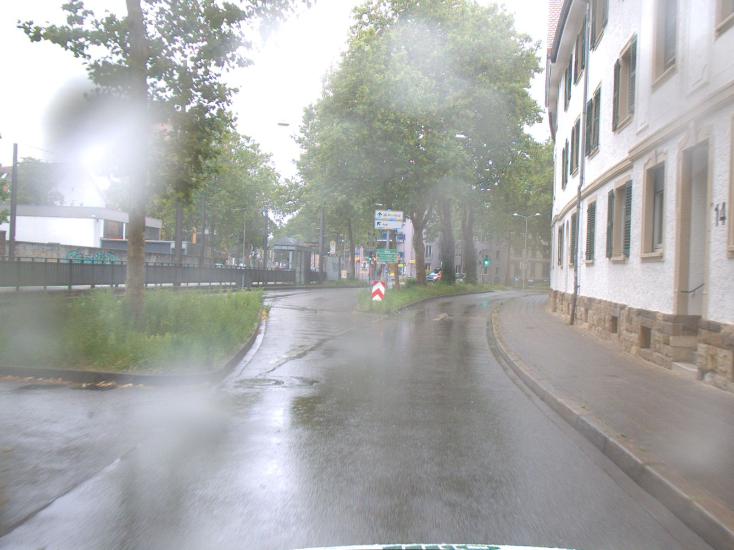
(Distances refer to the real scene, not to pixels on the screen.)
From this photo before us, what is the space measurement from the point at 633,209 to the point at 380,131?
23641 mm

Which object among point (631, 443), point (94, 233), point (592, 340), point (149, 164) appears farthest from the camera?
point (94, 233)

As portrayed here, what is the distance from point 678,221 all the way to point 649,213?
191 cm

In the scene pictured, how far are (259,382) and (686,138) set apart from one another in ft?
24.7

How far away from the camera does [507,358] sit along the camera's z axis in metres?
14.2

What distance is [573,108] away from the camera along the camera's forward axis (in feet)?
87.3

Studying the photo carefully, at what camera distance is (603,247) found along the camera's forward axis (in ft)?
62.0

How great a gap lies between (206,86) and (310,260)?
15.9 meters

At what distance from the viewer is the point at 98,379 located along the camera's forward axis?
31.8 ft

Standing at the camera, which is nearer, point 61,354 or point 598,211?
point 61,354

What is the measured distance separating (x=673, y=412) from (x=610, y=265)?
10.6 m

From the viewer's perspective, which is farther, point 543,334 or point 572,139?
point 572,139

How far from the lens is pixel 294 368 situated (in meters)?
11.8

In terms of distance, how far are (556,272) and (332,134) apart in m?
14.1

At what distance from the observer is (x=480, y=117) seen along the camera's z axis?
48.7m

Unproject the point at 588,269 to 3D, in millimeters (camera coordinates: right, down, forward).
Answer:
(6365, -151, 21039)

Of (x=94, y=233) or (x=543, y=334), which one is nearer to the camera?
(x=543, y=334)

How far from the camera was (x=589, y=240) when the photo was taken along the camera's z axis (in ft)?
68.6

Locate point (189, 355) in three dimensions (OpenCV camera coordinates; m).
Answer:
(-2.42, 1.06, 10.27)

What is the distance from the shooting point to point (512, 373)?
38.6ft

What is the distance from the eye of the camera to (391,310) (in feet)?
98.1

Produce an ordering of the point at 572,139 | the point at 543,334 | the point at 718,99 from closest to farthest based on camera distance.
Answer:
the point at 718,99 → the point at 543,334 → the point at 572,139

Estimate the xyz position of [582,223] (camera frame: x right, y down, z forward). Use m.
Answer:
(6.65, -1.51, 22.55)
